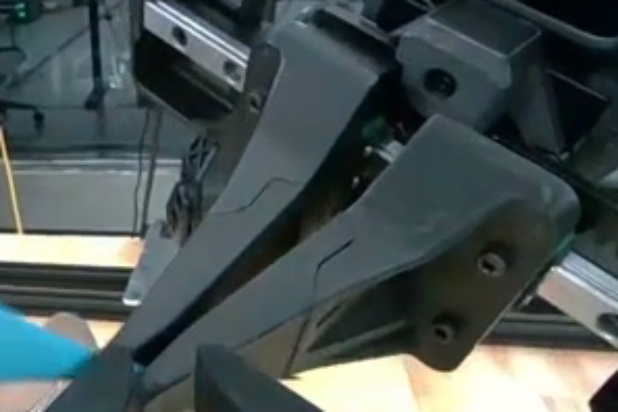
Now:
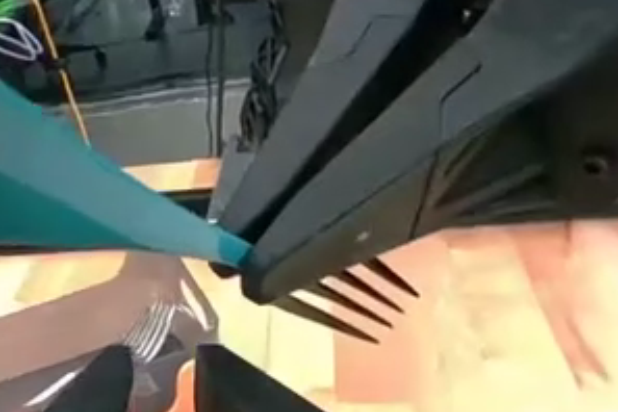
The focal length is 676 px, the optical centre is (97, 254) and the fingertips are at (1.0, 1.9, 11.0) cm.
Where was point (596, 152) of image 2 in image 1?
[444, 321]
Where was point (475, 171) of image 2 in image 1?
[344, 325]
